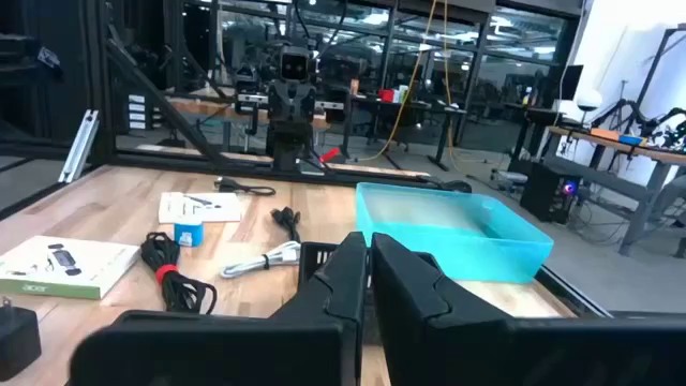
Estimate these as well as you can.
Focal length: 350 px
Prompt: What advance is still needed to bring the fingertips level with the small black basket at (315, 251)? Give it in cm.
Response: Roughly 25.3 centimetres.

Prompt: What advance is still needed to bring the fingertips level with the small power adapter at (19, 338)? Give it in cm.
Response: Roughly 10.6 centimetres.

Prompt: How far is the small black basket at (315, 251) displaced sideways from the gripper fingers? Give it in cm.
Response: Left 4.1 centimetres.

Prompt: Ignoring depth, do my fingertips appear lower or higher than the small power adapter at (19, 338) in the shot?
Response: Higher.

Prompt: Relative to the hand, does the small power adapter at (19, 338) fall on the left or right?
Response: Left.

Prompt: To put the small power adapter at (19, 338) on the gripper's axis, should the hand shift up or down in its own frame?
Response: Down.

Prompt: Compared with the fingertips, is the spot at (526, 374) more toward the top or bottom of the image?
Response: Bottom.

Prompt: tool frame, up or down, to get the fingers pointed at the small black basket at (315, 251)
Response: Down.

